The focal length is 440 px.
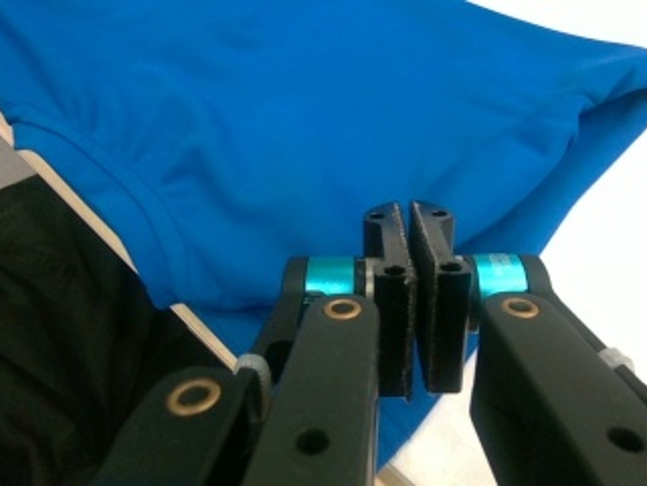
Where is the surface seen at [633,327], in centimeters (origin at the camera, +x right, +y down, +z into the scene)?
(15.6, 4.2, 20.8)

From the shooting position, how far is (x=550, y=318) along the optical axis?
6.7 centimetres

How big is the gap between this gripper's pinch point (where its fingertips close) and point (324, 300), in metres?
0.039

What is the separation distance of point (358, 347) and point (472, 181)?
0.483 feet

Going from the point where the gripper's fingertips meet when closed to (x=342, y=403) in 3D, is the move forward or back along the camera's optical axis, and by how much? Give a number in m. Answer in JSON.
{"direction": "back", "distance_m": 0.058}

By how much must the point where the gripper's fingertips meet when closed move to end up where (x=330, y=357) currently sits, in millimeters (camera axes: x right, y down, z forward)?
(-17, 10, -49)

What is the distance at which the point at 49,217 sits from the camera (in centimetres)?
37.1

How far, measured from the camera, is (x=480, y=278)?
86 mm

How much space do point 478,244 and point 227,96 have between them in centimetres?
14.3

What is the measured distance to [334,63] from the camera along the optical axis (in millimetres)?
231

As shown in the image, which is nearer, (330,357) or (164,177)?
(330,357)

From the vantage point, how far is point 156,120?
0.716 ft

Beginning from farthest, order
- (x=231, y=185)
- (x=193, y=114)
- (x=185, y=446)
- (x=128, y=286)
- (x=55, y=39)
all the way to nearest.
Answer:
1. (x=128, y=286)
2. (x=55, y=39)
3. (x=193, y=114)
4. (x=231, y=185)
5. (x=185, y=446)

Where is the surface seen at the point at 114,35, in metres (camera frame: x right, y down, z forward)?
(-0.116, -0.116, 0.254)

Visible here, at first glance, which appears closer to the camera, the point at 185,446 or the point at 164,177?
the point at 185,446

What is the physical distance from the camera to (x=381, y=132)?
8.37 inches

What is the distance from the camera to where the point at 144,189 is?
0.649ft

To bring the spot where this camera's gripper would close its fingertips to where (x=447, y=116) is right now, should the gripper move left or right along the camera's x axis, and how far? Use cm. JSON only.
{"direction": "right", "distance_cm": 4.3}

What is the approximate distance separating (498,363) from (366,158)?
0.152 meters

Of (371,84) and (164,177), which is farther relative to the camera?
(371,84)

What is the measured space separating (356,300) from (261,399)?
0.023 m

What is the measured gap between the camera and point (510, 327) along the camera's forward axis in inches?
2.58

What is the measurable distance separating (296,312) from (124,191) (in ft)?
0.468

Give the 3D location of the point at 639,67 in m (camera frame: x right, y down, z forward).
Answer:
(0.153, -0.085, 0.200)

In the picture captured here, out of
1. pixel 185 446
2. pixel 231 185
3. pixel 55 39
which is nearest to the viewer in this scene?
pixel 185 446

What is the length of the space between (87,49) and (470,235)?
22.5 centimetres

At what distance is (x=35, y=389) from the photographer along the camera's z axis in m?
0.294
